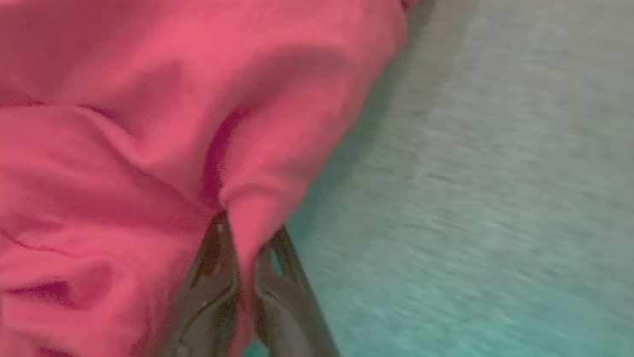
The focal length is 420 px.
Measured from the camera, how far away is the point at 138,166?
0.088 meters

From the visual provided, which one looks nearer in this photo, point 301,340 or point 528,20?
point 301,340

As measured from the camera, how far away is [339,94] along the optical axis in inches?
3.54

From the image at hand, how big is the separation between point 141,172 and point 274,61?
0.133 ft

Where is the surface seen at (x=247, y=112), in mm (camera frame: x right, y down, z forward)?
(-15, -14, 89)

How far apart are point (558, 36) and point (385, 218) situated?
67 millimetres

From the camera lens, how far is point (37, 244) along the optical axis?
84mm

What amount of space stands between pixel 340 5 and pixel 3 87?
82 mm

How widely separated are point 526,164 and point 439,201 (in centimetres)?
2.1

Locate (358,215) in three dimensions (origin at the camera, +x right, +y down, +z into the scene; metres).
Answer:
(0.010, 0.009, 0.105)

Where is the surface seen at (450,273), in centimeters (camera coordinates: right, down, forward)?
(2.9, 2.1, 9.8)

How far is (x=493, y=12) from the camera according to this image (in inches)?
5.00

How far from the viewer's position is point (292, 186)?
87 millimetres

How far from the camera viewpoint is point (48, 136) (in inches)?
3.64

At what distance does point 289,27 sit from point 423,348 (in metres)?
0.072

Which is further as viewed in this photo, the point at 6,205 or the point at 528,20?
the point at 528,20

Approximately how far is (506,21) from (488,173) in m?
0.047

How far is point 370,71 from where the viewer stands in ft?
0.313

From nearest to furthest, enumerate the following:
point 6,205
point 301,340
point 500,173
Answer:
point 301,340 < point 6,205 < point 500,173

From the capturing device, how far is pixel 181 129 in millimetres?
88

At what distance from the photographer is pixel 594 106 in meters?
0.111

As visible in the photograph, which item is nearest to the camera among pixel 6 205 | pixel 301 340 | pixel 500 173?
pixel 301 340
